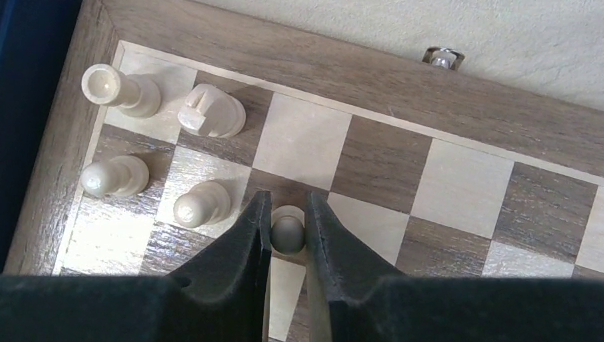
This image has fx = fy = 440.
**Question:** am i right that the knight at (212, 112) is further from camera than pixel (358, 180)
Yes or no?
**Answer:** No.

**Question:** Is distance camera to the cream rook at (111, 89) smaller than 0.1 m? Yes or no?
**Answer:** No.

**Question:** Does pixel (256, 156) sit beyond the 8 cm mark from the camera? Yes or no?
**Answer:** Yes.

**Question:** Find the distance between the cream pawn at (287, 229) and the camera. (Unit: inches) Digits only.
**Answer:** 5.4

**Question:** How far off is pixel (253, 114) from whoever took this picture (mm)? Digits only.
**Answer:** 163

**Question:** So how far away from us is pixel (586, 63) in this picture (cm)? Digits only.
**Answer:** 18.0

